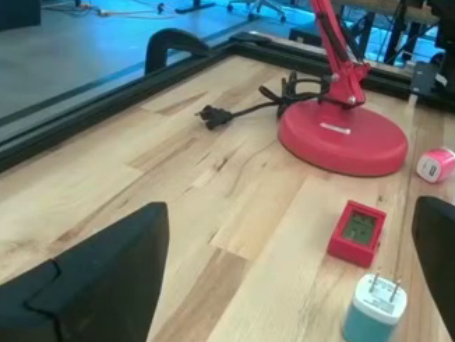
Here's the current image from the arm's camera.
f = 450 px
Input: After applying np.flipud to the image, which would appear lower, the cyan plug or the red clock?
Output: the red clock
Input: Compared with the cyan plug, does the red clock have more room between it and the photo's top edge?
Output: no
